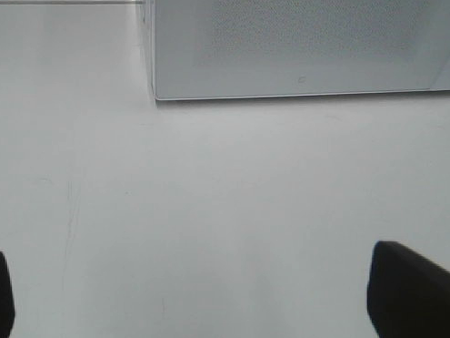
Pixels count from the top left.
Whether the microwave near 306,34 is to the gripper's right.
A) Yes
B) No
A
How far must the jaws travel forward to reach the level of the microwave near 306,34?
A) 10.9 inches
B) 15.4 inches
B
